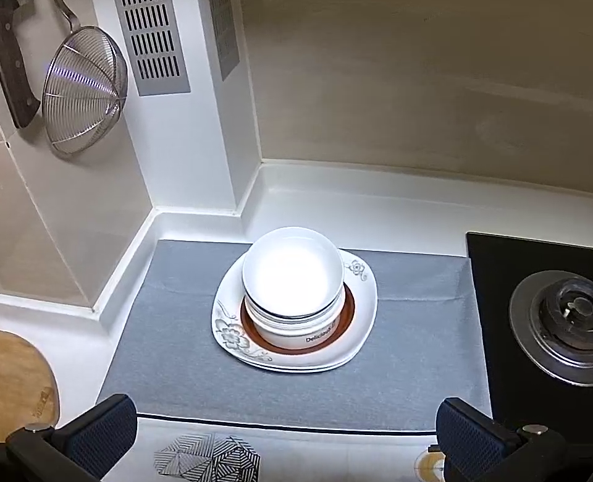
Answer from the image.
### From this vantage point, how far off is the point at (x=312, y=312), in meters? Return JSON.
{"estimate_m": 0.529}

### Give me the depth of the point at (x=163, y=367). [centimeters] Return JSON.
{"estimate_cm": 57.1}

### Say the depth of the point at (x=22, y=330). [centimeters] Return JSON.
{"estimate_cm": 63.3}

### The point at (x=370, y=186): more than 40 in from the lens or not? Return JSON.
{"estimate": false}

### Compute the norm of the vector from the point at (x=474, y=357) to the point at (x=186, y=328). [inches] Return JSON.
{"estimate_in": 15.2}

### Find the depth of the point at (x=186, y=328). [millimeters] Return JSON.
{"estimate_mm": 615}

